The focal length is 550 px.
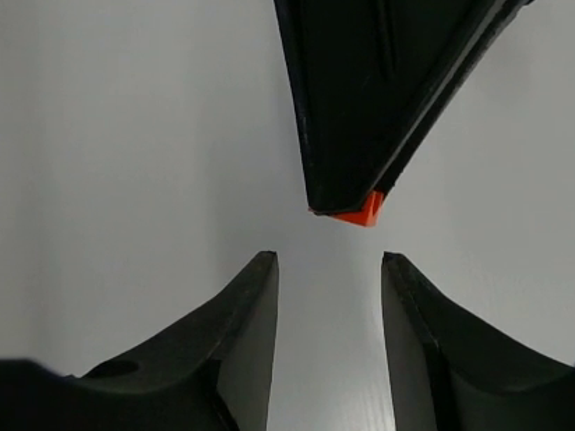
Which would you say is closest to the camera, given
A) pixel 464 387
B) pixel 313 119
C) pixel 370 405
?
pixel 464 387

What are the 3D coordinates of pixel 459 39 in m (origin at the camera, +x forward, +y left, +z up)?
(0.121, -0.039, 0.040)

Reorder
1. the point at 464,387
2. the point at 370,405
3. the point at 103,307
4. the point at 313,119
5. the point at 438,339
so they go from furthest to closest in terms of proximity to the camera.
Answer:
the point at 103,307
the point at 370,405
the point at 313,119
the point at 438,339
the point at 464,387

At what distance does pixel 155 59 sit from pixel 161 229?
0.403 feet

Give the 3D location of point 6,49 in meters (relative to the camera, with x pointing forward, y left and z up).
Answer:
(0.408, 0.202, 0.120)

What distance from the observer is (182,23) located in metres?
0.400

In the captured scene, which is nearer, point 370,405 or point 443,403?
point 443,403

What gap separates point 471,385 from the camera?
0.065 meters

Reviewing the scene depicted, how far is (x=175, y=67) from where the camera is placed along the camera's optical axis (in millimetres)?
395

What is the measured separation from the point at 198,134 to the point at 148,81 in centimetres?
5.4

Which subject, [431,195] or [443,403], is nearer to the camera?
[443,403]

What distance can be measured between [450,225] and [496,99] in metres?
0.096

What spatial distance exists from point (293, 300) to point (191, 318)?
26.3cm

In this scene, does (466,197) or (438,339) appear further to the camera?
(466,197)

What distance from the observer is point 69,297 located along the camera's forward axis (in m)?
0.376

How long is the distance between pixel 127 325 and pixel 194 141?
0.426ft

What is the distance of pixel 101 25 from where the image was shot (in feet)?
1.329

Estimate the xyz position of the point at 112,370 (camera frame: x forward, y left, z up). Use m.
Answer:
(0.080, 0.024, -0.022)

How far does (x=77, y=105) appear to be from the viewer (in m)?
0.397

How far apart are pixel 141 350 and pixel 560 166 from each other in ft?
1.138

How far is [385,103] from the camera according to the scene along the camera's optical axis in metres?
0.128

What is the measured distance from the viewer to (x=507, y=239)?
1.169 feet

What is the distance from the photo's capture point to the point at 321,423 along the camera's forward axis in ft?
1.149
